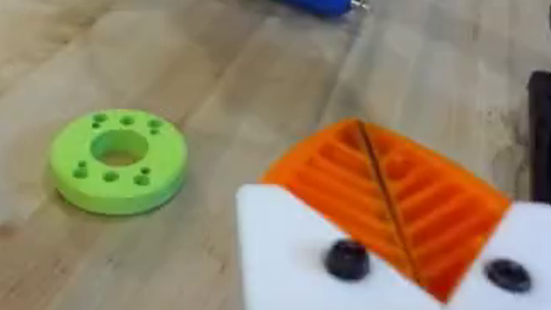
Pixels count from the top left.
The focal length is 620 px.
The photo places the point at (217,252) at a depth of 14.6 in.
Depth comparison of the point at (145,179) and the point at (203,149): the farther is the point at (203,149).
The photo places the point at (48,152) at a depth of 16.3 in.
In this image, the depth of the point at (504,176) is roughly 18.5 in.
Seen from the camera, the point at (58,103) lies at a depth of 17.9 in.
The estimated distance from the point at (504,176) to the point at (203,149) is 8.5 in.
